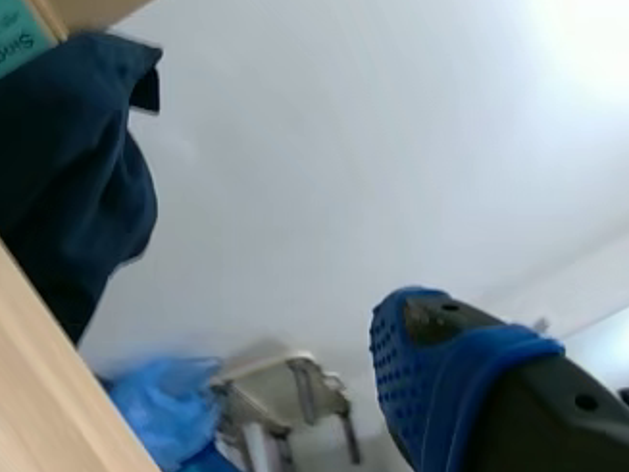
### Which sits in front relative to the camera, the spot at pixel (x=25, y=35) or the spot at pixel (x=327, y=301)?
spot at pixel (x=25, y=35)

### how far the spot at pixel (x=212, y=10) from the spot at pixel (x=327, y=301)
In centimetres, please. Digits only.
111

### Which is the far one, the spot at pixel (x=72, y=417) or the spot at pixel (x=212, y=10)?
spot at pixel (x=212, y=10)

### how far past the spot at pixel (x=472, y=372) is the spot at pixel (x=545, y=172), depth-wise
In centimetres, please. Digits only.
194

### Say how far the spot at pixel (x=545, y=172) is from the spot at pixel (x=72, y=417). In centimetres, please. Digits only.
172

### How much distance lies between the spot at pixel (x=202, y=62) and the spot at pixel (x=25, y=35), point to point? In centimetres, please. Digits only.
72

